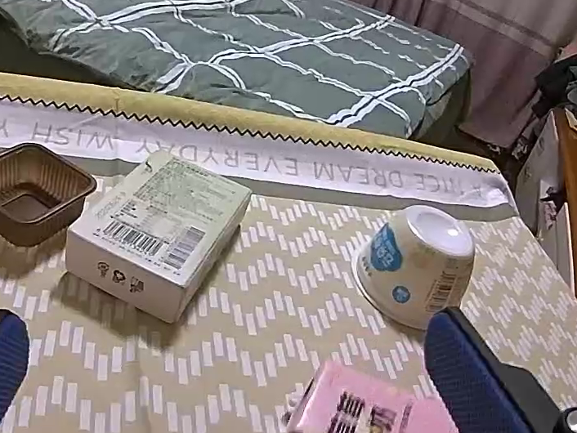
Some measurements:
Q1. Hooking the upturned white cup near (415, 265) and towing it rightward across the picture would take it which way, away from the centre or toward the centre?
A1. Away from the centre

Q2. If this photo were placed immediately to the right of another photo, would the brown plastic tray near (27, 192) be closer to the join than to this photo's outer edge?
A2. Yes

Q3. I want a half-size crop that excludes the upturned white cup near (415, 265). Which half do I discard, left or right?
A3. Right

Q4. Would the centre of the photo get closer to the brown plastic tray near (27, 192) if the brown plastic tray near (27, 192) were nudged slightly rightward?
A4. Yes

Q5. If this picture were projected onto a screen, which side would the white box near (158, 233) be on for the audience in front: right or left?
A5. Left

